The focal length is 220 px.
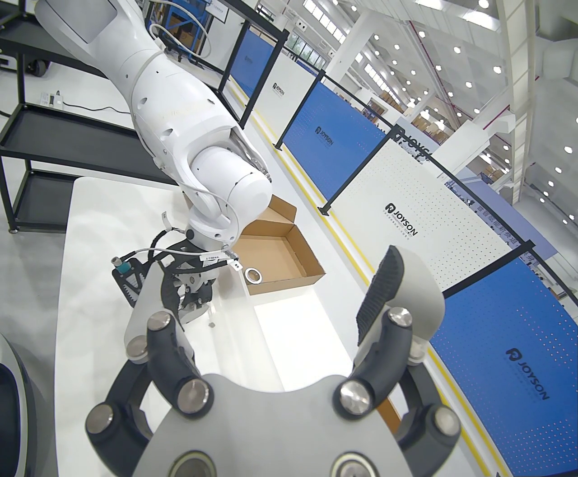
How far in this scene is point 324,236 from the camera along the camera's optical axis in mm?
1966

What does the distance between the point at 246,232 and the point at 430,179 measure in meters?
1.51

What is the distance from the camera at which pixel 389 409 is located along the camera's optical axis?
1.502ft

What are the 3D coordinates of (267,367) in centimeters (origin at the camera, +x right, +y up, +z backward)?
(-3.1, -25.9, -42.4)

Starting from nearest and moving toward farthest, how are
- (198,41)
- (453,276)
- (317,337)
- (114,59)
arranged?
(114,59) → (317,337) → (453,276) → (198,41)

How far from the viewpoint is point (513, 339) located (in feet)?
3.96

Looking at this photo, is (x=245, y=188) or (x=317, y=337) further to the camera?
(x=317, y=337)

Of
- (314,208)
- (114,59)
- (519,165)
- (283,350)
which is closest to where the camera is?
(114,59)

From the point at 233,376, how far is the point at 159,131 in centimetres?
41.0

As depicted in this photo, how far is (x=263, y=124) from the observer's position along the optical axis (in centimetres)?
279.6

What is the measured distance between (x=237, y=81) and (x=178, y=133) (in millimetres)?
4080

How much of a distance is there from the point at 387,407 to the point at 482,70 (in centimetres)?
567.9

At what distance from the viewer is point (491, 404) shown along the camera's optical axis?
4.099 feet

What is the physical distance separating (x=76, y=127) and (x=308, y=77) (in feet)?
7.56

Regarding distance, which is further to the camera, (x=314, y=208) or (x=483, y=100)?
(x=483, y=100)

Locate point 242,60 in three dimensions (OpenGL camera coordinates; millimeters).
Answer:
(-660, 2831, -3455)

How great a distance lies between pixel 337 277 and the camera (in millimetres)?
1671

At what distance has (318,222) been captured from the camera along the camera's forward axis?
80.15 inches

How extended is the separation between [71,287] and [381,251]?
1857 millimetres

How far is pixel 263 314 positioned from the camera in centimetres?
51.9

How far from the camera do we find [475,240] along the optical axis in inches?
53.83

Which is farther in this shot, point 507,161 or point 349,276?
point 507,161

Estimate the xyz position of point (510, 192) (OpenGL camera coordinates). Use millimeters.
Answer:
(4691, 870, -4185)
